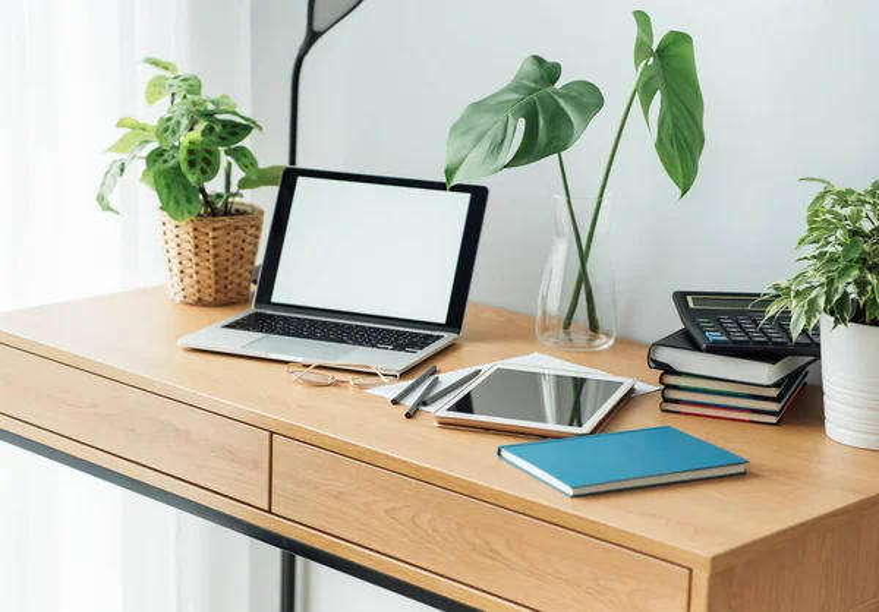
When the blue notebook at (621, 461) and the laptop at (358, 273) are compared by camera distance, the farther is the laptop.
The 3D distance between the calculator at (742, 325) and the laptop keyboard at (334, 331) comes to 50 cm.
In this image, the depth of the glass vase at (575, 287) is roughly 204 cm.
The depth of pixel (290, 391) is 187 cm.
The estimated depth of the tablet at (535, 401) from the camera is 182 cm.
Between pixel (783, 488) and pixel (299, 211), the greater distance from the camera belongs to pixel (299, 211).
